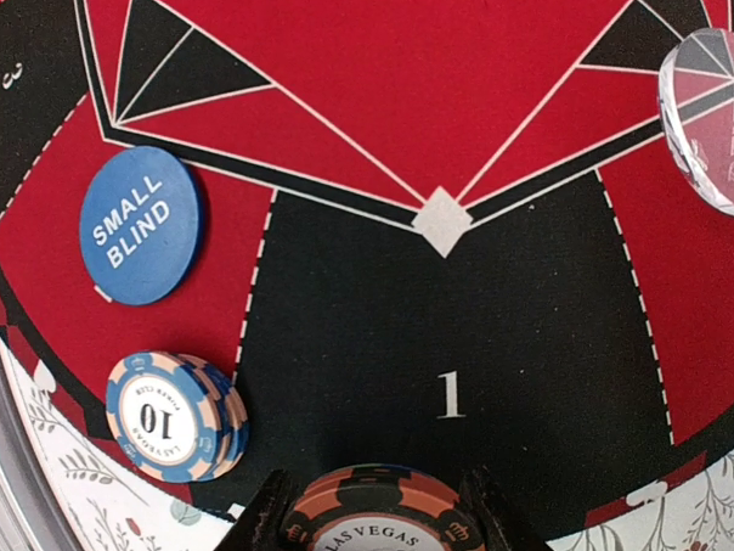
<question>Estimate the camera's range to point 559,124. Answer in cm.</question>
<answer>Around 9.8 centimetres</answer>
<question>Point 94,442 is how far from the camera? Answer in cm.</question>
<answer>Around 12.0 centimetres</answer>
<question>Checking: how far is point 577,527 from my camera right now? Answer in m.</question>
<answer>Around 0.101 metres</answer>
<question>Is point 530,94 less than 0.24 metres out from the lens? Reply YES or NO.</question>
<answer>YES</answer>
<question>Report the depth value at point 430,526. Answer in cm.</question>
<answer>Around 6.1 centimetres</answer>
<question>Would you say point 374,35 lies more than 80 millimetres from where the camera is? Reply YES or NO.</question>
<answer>YES</answer>
